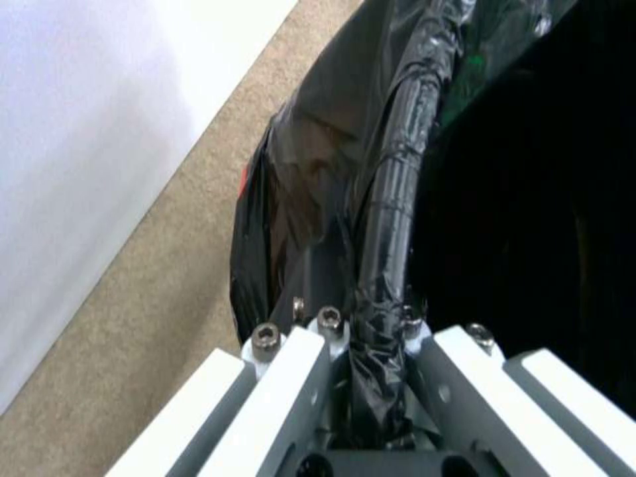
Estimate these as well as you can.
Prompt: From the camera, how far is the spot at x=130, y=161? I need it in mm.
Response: Around 337 millimetres.

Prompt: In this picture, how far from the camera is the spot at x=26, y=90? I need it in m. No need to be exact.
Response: Around 0.21 metres.

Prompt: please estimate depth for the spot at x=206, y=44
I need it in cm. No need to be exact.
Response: Around 40 centimetres.

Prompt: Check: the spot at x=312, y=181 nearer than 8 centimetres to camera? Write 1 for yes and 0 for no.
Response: 0

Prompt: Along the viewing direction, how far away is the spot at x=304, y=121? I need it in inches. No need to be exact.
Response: Around 5 inches.

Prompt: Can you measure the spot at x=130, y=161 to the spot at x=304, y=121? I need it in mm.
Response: Around 276 millimetres.

